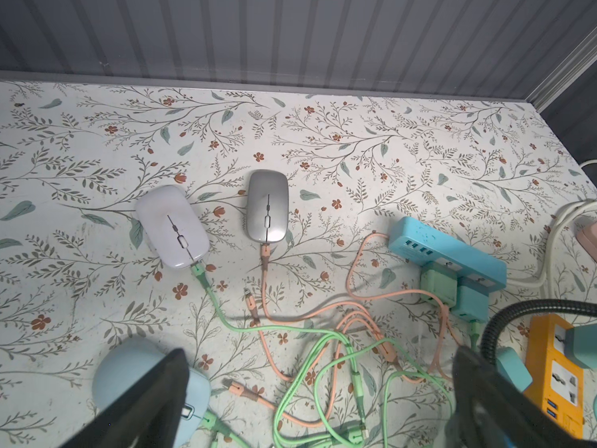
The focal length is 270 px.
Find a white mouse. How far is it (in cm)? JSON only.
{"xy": [171, 226], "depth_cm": 31.9}
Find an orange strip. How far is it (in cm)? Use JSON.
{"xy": [544, 355], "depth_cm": 33.9}
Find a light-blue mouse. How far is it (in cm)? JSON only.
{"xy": [118, 367], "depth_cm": 24.8}
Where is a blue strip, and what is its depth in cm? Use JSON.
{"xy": [433, 242], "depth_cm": 35.5}
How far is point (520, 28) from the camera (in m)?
0.557
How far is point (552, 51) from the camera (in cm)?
62.4
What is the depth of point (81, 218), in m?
0.325
